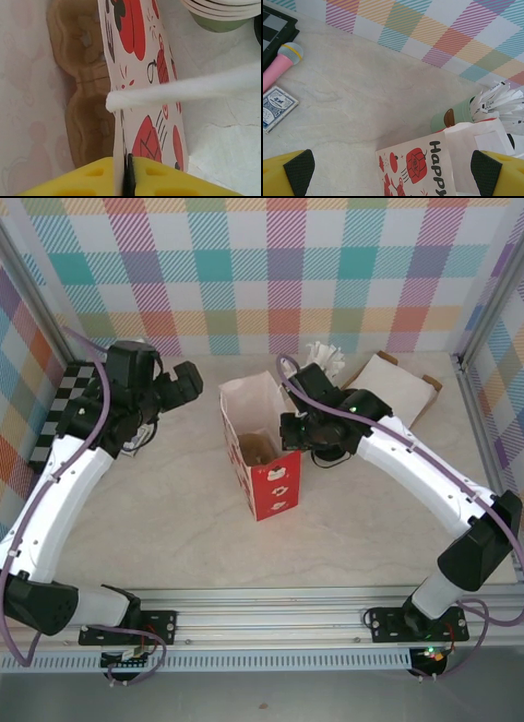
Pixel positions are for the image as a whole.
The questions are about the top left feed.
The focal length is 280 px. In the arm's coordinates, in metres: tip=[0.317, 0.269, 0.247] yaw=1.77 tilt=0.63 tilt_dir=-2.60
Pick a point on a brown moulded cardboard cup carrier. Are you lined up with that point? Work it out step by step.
Brown moulded cardboard cup carrier: pixel (82, 58)
Where the gripper would land if it went straight down: (173, 123)
Error right in the image: about -0.097 m
Error up in the image: about 0.074 m
Image right, in the arm's axes = (cos(yaw), sin(yaw)) = (cos(1.77), sin(1.77)) = (-0.198, 0.980)
Image up, in the arm's axes = (-sin(yaw), cos(yaw)) = (-0.980, -0.198)
Move = error right * image right + error up * image up = -0.097 * (-0.198, 0.980) + 0.074 * (-0.980, -0.198) = (-0.053, -0.110) m
New position = tip + move = (0.317, 0.269) + (-0.053, -0.110) = (0.264, 0.159) m
Length of the move = sqrt((-0.053)^2 + (-0.110)^2) = 0.122 m
Lined up (within 0.02 m)? 0.122 >= 0.02, so no
